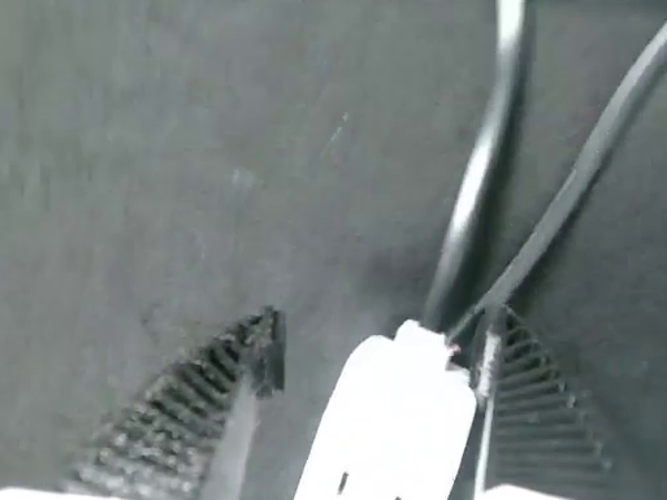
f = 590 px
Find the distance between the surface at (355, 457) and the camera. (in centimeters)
13.5
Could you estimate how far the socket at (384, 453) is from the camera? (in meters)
0.133
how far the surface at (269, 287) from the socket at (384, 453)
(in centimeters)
5.0
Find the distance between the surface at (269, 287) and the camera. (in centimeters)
15.4
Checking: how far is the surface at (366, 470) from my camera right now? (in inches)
5.3
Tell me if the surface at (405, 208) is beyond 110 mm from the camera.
Yes
